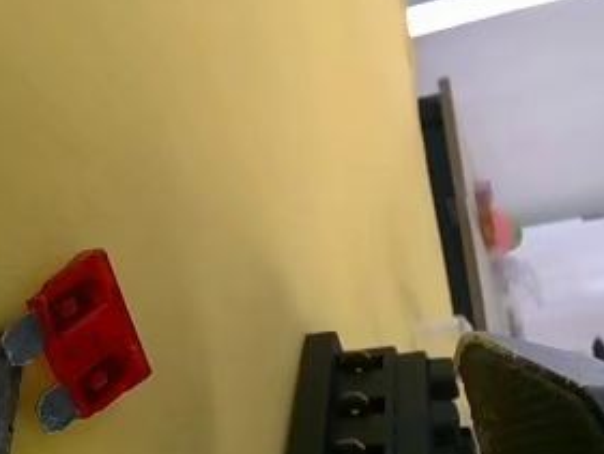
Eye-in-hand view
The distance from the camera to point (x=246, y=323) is 0.17 meters.
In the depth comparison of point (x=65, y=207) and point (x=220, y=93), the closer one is point (x=65, y=207).
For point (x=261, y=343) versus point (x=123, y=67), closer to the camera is point (x=123, y=67).
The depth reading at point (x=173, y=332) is 0.13 meters.
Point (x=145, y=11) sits 0.15 meters from the camera.
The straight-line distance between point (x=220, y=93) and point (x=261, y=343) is 0.05 meters.
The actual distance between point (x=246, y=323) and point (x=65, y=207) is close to 0.07 meters.
